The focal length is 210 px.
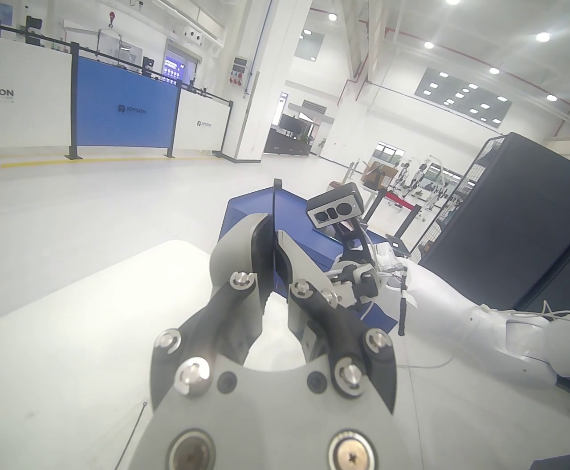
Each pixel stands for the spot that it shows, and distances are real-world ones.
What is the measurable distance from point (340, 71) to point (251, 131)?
371.0 cm

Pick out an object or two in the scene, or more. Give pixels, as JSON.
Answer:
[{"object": "slim black plastic zip tie", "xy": [274, 200]}]

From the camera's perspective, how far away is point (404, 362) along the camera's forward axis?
147.4cm

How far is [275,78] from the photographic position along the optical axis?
410.2 centimetres

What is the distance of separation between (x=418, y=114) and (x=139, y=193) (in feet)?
22.442

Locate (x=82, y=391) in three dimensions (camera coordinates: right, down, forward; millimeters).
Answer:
(-286, 230, 286)

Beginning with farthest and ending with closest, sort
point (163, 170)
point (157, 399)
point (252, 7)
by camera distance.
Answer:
1. point (252, 7)
2. point (163, 170)
3. point (157, 399)

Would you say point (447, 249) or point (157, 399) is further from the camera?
point (447, 249)

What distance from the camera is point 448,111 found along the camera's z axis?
523.5 cm

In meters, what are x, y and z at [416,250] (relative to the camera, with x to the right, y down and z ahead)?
(1.457, 0.166, 2.190)

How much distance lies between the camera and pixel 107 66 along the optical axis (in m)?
2.197

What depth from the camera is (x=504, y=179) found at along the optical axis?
53.44 inches

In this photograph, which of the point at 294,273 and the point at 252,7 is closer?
the point at 294,273

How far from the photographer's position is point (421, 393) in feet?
4.249

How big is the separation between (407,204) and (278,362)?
2.106 m

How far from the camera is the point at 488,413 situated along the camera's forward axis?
1.283 metres

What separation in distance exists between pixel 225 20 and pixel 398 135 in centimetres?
516.0

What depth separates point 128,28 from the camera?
3.590 metres
